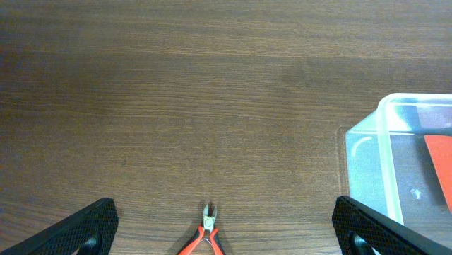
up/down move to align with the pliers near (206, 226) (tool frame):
down by 157mm
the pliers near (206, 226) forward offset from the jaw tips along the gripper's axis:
126mm
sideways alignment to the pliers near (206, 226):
left by 23mm
